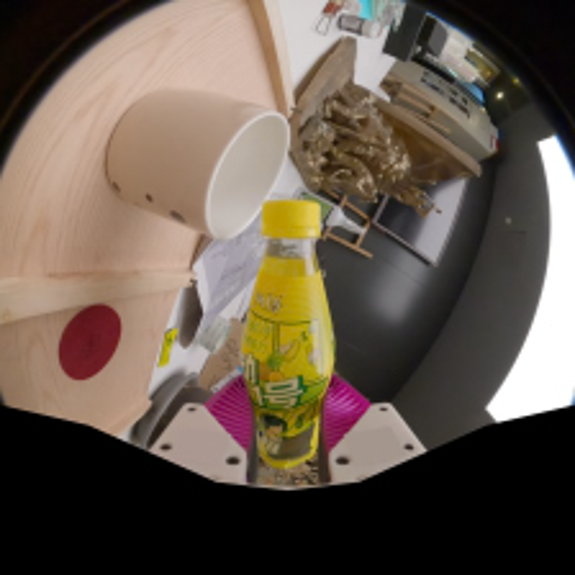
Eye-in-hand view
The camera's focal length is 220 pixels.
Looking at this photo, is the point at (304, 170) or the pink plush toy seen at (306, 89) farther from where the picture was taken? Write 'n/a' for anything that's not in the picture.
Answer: n/a
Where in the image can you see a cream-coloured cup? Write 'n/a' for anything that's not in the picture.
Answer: (201, 170)
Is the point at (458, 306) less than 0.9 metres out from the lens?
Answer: no
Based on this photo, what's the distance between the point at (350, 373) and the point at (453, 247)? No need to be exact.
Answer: 2.0 metres
